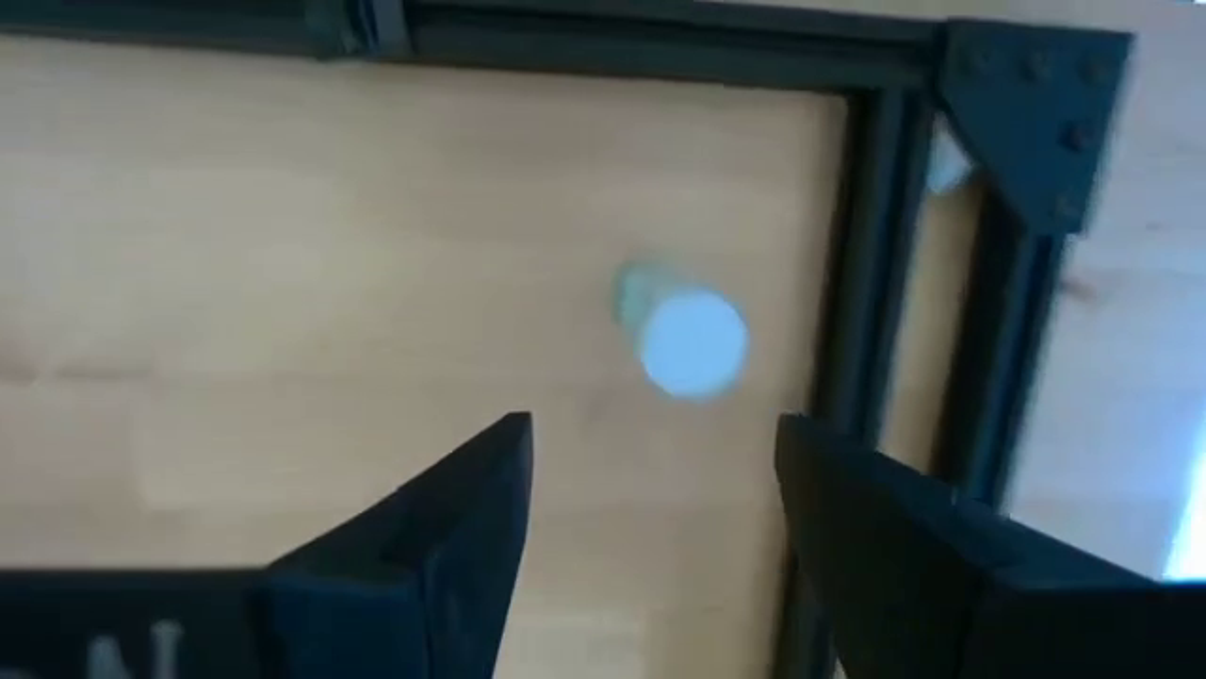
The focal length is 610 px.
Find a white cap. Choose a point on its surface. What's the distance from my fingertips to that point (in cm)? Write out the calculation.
Where the fingertips would meet: at (659, 440), depth ~ 10.9 cm
White cap: at (692, 331), depth ~ 14.7 cm
Forward = object depth - fingertip depth = 14.7 - 10.9 = 3.8 cm
Right of the fingertips ~ 1.2 cm
Down from the fingertips ~ -2.0 cm
Distance = sqrt(forward**2 + right**2 + down**2) = sqrt(3.8**2 + 1.2**2 + (-2.0)**2) = 4.5 cm
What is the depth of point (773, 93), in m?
0.196
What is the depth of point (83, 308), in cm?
18.6
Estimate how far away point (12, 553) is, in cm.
20.3
